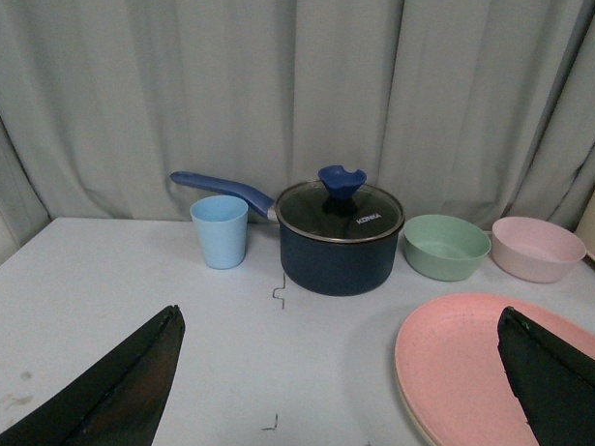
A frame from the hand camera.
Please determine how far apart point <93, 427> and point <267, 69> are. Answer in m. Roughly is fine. 0.49 m.
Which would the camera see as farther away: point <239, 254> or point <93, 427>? Point <239, 254>.
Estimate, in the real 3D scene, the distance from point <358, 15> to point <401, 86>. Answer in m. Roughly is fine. 0.10 m.
